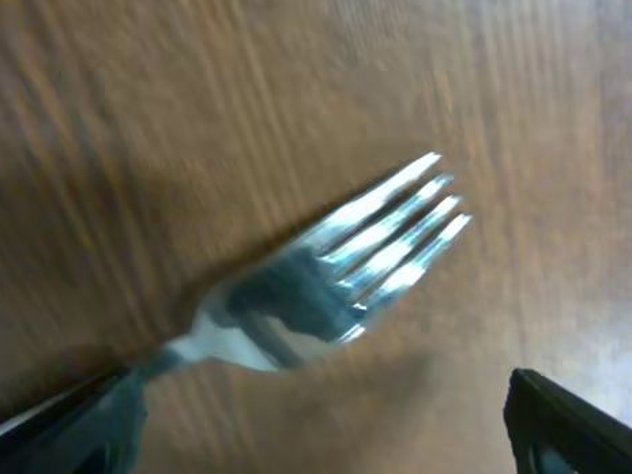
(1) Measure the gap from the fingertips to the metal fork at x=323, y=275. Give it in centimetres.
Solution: 2.5 cm.
